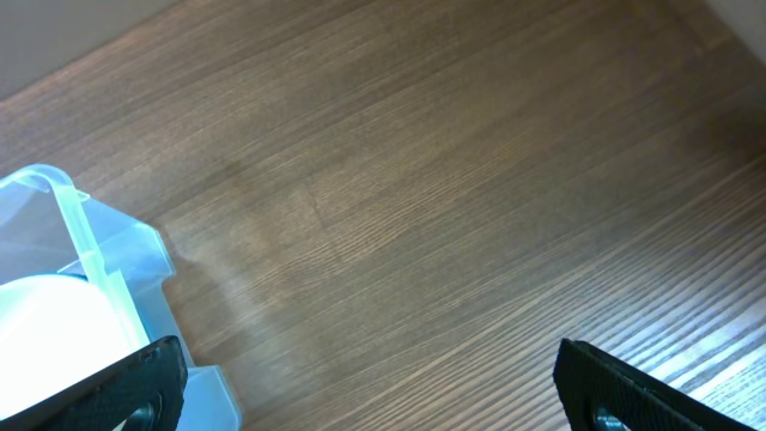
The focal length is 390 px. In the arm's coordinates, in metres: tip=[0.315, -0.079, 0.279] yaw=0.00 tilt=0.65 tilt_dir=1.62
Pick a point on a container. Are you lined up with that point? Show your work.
Container: pixel (108, 258)
Going straight down, the gripper lands at: (391, 315)
Error right in the picture ≈ -0.216 m
Error up in the picture ≈ 0.044 m
Picture right, in the arm's axes = (cos(yaw), sin(yaw)) = (cos(0.00), sin(0.00)) = (1.000, 0.000)
Picture up, in the arm's axes = (-sin(yaw), cos(yaw)) = (0.000, 1.000)
Move = error right · picture right + error up · picture up = -0.216 · (1.000, 0.000) + 0.044 · (0.000, 1.000) = (-0.216, 0.044) m
New position = tip + move = (0.315, -0.079) + (-0.216, 0.044) = (0.099, -0.035) m
Length of the move = √((-0.216)² + 0.044²) = 0.220 m
Lined up (within 0.02 m)? 0.220 ≥ 0.02, so no
